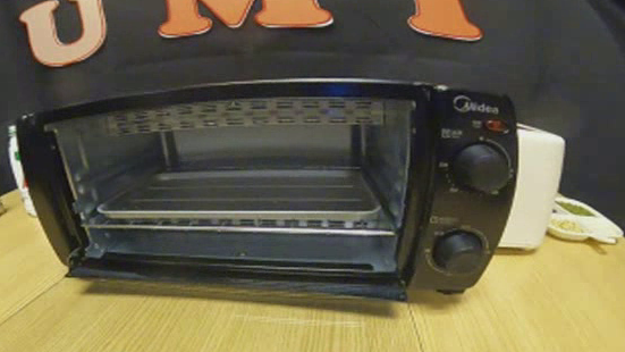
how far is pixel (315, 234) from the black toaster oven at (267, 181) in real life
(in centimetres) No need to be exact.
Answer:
About 13 cm.
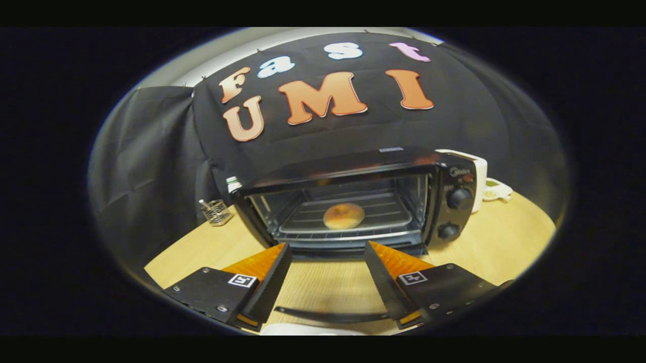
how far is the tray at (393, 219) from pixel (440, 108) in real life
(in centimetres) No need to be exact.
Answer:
About 77 cm.
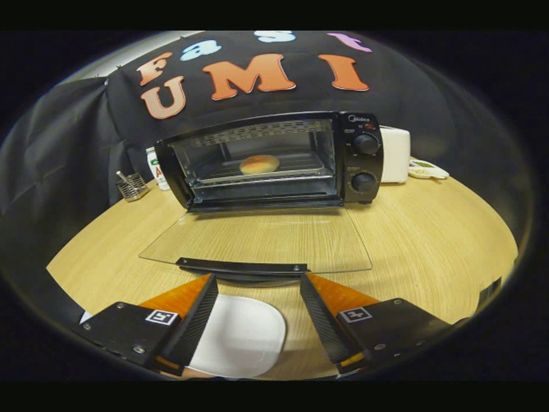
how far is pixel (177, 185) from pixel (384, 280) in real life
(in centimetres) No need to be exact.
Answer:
About 36 cm.
